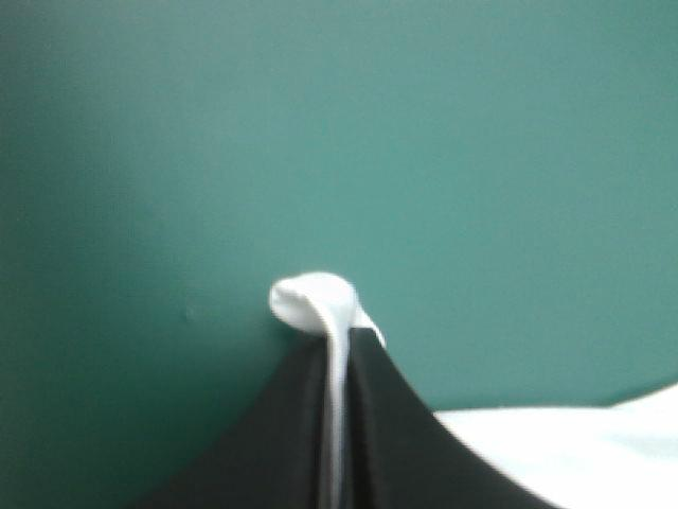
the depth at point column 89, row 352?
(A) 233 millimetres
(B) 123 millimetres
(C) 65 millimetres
B
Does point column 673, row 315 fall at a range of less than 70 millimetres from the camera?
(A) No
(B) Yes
A
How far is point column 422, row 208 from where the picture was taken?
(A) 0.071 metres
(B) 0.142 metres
B
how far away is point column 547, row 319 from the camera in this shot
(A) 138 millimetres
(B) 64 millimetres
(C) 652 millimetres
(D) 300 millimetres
A
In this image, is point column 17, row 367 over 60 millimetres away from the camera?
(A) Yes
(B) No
A
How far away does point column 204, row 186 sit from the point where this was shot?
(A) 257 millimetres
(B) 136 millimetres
B
